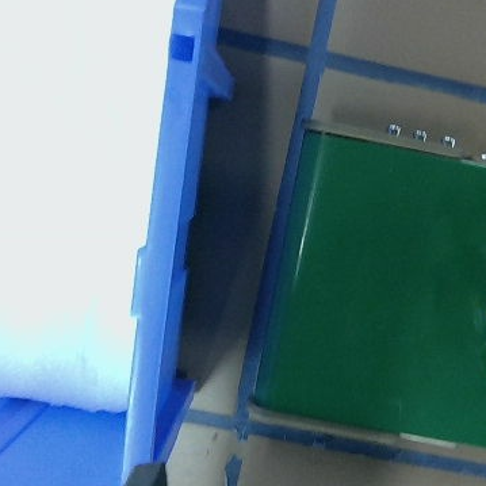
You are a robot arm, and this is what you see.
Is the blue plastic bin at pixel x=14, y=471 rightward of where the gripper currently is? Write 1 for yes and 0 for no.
0
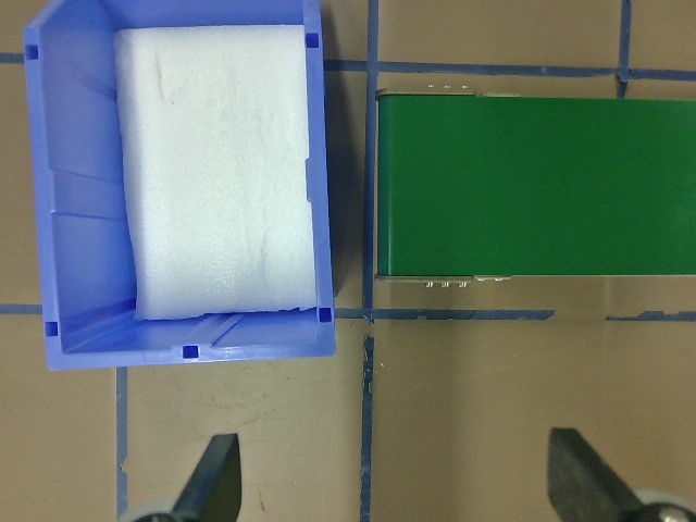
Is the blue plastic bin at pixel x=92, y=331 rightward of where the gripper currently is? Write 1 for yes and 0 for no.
0
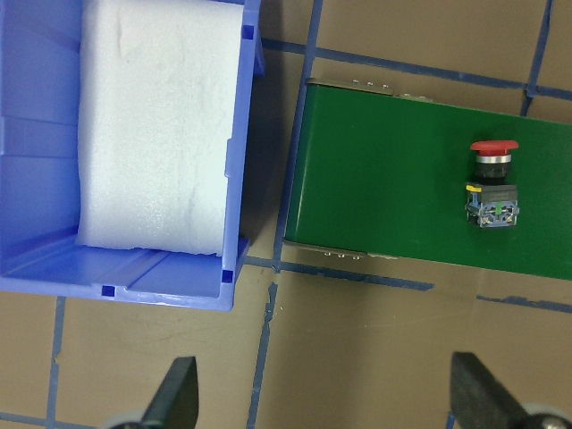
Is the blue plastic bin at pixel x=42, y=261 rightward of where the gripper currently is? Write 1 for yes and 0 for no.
0
